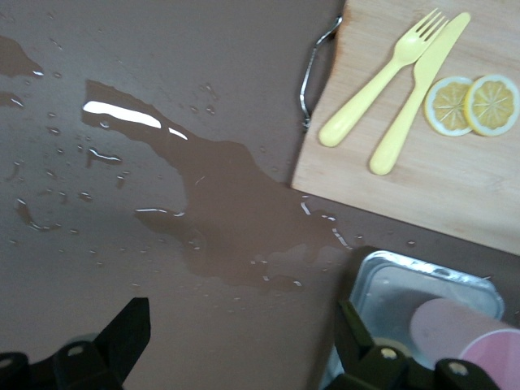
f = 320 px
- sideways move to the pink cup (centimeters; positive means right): +16.4
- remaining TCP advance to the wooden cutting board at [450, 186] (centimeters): 16.1
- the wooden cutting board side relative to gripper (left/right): right
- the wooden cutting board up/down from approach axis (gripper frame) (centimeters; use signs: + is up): +6.1
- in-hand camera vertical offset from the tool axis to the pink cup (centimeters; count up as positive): -5.5
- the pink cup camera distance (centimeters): 26.0
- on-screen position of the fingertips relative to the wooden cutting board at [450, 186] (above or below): below
